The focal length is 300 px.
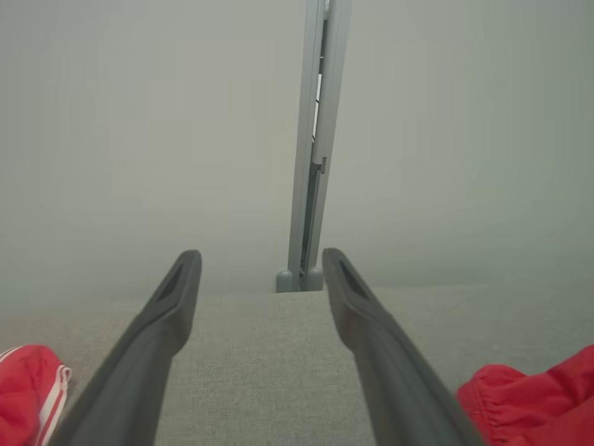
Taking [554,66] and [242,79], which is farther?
[554,66]

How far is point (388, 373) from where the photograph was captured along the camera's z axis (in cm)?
6.4

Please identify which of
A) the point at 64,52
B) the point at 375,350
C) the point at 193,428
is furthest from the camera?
the point at 64,52

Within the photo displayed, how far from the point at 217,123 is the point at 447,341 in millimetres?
502

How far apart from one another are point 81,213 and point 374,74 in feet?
2.098

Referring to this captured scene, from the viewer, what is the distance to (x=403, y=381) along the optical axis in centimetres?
6.2

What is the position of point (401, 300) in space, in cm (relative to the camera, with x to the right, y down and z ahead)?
(14.6, 10.9, 43.5)

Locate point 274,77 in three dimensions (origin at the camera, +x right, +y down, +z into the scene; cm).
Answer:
(-4.1, -26.4, 55.7)

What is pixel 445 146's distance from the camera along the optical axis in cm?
67.7

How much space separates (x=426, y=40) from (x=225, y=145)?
0.420 metres

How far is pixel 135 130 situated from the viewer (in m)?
0.541

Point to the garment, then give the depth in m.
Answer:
(570, 397), 0.263 m

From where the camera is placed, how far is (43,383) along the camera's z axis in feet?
0.772

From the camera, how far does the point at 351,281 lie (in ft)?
0.299

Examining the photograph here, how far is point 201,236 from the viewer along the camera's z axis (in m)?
0.648

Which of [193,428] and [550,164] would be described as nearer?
[193,428]

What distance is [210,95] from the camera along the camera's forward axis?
54.6 cm

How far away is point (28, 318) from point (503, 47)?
35.82 inches
